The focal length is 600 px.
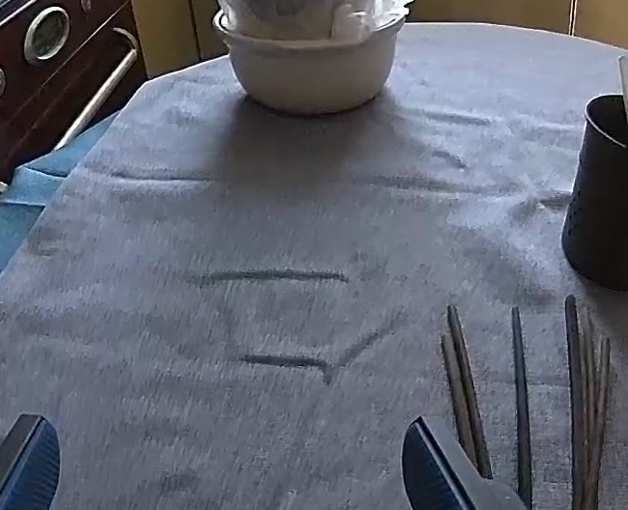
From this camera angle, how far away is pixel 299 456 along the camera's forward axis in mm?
278

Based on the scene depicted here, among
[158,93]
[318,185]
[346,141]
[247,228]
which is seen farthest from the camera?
[158,93]

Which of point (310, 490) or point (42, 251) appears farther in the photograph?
point (42, 251)

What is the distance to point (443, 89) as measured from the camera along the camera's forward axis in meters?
0.58

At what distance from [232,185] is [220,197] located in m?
0.02

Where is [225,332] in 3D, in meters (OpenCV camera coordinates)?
(-0.051, 0.045, 0.342)

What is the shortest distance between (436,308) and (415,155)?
0.17m

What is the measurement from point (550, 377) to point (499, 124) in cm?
28.5

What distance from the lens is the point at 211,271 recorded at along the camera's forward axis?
15.07 inches

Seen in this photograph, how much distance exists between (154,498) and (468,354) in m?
0.18

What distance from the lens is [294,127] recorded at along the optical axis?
20.74 inches

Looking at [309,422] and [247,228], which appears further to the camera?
[247,228]

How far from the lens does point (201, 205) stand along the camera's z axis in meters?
0.44

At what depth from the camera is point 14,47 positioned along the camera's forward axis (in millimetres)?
511

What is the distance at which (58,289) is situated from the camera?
0.37 meters

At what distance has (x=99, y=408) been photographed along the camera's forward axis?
0.30 metres

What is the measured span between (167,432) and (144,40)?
2.532 feet

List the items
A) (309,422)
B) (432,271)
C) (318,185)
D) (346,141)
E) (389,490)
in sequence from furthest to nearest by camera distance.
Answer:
1. (346,141)
2. (318,185)
3. (432,271)
4. (309,422)
5. (389,490)

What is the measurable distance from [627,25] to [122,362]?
4.317 feet

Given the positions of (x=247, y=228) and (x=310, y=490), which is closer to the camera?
(x=310, y=490)

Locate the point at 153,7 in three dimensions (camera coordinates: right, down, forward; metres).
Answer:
(-0.265, -0.430, 0.932)

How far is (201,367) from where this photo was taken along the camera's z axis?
0.32 meters

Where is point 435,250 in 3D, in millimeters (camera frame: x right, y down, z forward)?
(81, -3, 391)
